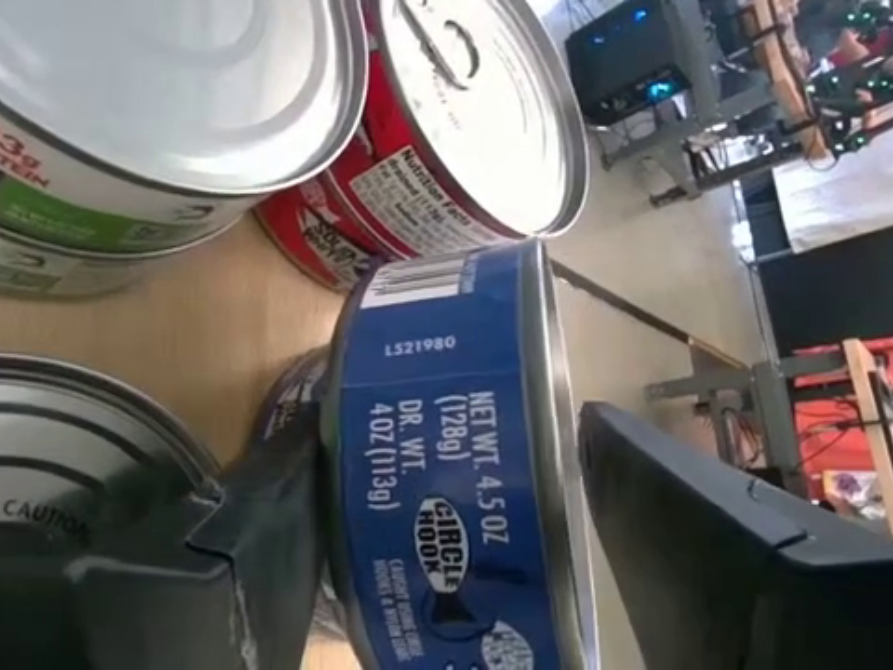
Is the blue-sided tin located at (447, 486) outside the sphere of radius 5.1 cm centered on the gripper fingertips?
nope

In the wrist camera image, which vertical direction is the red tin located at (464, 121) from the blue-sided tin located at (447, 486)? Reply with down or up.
up

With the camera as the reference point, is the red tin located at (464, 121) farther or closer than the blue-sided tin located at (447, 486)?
farther

